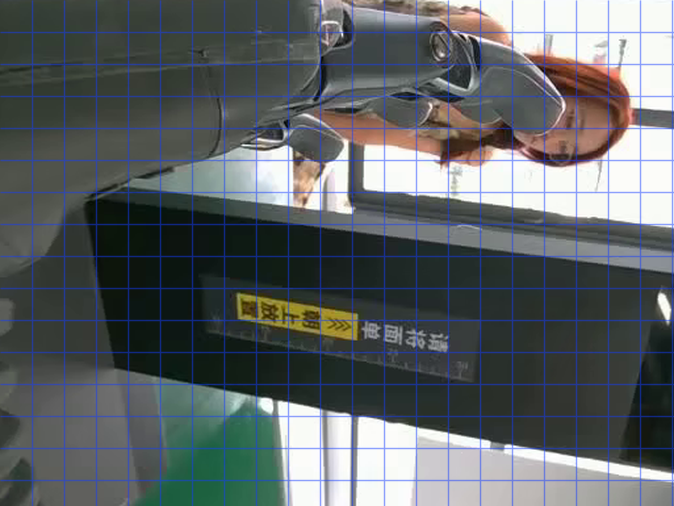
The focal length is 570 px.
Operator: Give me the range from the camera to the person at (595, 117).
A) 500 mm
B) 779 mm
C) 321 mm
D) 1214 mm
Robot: D)
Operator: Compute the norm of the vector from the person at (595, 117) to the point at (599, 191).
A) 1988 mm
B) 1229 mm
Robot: A)
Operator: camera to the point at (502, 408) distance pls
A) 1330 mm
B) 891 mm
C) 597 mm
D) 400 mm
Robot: D)
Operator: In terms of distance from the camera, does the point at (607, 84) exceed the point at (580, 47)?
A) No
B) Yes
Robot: A)
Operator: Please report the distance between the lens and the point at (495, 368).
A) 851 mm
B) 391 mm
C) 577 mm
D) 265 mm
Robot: B)
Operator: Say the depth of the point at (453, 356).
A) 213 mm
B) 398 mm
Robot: B)
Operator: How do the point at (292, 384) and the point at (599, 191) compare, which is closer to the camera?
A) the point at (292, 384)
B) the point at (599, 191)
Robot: A)
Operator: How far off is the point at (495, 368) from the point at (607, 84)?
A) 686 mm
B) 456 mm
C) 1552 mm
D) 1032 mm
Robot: D)
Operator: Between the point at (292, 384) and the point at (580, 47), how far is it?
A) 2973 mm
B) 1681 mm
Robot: A)
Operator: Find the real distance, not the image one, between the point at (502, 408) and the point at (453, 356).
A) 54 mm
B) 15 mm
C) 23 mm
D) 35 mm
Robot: A)
